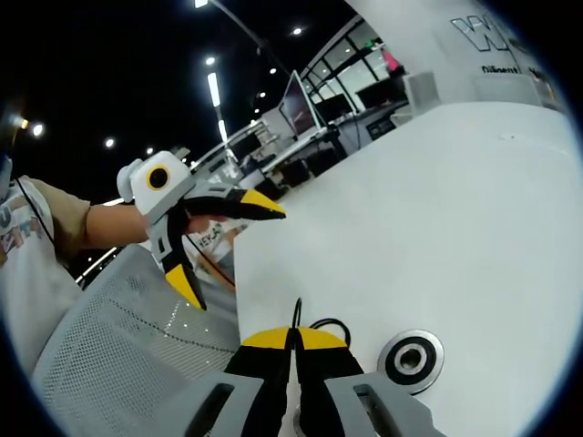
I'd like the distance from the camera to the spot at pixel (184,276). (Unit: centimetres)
approx. 14.0 centimetres

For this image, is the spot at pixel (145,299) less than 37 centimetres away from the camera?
yep

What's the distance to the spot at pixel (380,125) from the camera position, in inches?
approx. 63.6 inches

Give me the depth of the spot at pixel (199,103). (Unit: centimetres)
approx. 247.6 centimetres

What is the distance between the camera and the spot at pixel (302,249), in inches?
approx. 11.1 inches

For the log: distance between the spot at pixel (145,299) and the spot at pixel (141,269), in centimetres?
approx. 5.0 centimetres

